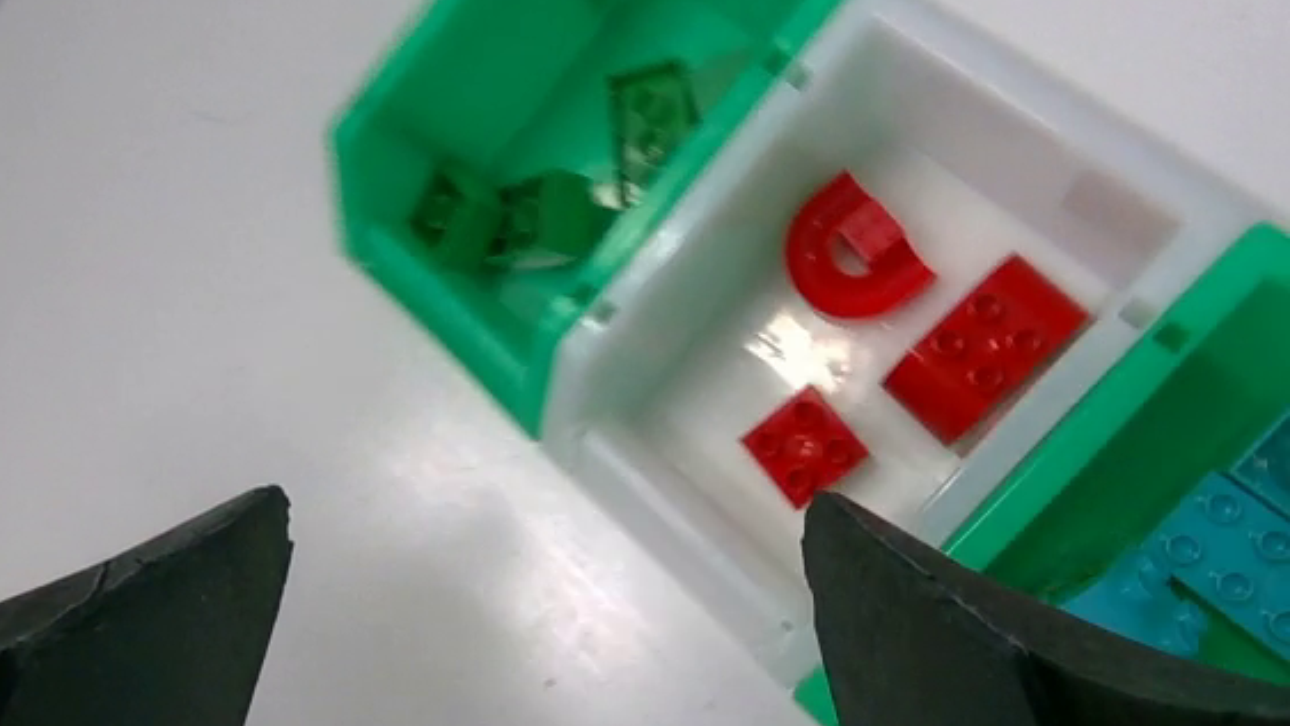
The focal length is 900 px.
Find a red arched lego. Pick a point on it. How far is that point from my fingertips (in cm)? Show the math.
Where the fingertips would meet: at (543, 510), depth ≈ 14.9 cm
Red arched lego: at (844, 214), depth ≈ 31.2 cm
Forward = object depth - fingertip depth = 31.2 - 14.9 = 16.3 cm
Right of the fingertips ≈ 9.9 cm
Down from the fingertips ≈ -8.2 cm
Distance = √(forward² + right² + down²) = √(16.3² + 9.9² + (-8.2)²) = 20.8 cm
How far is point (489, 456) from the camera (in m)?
0.370
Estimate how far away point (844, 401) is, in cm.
32.2
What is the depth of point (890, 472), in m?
0.314
